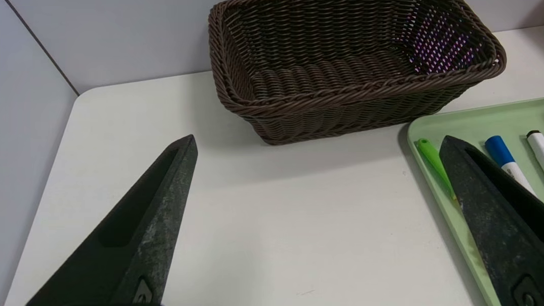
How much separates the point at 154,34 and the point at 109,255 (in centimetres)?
43.9

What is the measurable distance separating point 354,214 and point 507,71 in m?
0.324

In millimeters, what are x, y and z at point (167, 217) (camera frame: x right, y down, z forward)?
(-29, 18, 92)

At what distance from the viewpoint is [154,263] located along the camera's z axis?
0.082 meters

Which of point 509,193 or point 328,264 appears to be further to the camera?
point 328,264

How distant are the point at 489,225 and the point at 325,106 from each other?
0.229 meters

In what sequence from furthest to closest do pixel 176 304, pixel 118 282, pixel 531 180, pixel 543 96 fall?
pixel 543 96, pixel 531 180, pixel 176 304, pixel 118 282

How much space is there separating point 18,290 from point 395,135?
1.408 feet

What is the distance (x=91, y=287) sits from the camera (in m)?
0.065

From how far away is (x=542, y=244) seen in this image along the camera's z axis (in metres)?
0.071

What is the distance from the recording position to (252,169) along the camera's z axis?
0.382m

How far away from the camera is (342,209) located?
33.9 cm

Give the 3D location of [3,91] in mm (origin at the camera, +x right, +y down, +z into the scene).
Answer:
(-294, -68, 373)

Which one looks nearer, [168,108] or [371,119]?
[371,119]

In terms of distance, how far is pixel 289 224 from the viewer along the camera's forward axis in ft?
1.103

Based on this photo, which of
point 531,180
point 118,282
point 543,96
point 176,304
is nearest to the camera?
point 118,282

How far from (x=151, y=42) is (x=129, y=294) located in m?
0.450

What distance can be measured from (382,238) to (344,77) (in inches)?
9.00

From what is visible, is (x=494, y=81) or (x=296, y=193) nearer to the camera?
(x=296, y=193)

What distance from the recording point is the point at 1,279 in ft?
1.088

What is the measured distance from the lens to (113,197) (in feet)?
1.251

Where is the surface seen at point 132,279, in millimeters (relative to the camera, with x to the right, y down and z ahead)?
(-29, 27, 70)

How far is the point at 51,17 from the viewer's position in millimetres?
420
